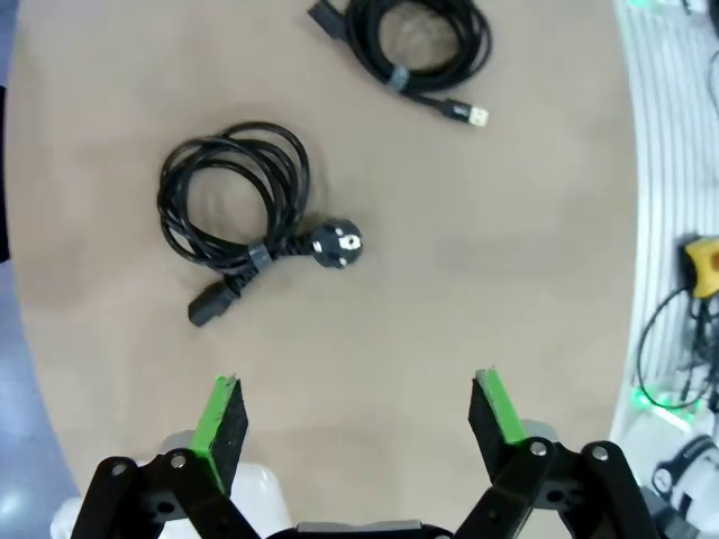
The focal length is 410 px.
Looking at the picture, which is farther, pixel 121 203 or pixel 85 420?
pixel 85 420

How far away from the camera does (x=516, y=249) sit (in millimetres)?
320

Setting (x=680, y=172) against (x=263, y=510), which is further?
(x=680, y=172)

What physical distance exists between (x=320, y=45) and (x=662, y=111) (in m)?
0.521

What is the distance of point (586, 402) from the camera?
1.177 ft

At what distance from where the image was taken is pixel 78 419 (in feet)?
1.043

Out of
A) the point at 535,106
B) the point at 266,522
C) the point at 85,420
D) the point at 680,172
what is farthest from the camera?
the point at 680,172

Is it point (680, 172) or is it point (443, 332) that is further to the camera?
point (680, 172)

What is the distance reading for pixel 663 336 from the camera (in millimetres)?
525

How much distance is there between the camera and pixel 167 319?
30.7cm

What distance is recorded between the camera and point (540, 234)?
319 mm

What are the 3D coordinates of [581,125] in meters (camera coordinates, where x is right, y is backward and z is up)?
(0.195, -0.303, 0.133)

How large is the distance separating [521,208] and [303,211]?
175 millimetres

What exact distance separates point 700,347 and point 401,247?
0.588 meters

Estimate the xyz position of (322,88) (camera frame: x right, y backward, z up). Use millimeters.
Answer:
(-27, -283, 142)

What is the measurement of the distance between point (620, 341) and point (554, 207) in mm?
162

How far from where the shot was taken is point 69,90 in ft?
0.854

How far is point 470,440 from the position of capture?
35.2cm

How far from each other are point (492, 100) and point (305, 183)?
0.539ft

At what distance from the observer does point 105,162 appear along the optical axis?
27.7cm

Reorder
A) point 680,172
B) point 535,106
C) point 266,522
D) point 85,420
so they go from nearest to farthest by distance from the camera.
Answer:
point 266,522 → point 535,106 → point 85,420 → point 680,172

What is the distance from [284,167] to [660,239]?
54.5cm

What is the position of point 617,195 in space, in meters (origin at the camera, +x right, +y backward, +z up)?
(0.239, -0.319, 0.075)
